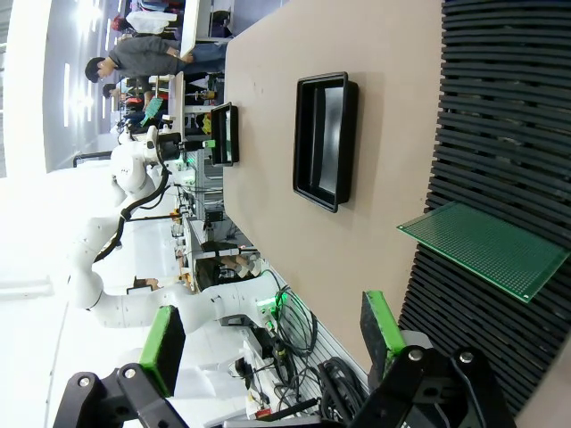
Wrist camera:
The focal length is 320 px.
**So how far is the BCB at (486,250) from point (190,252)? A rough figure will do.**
259cm

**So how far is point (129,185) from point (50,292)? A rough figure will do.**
395cm

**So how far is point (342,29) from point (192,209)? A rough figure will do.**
257cm

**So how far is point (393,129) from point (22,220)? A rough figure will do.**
453cm

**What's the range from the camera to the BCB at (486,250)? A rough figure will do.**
19cm

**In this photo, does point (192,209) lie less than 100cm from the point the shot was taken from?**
No

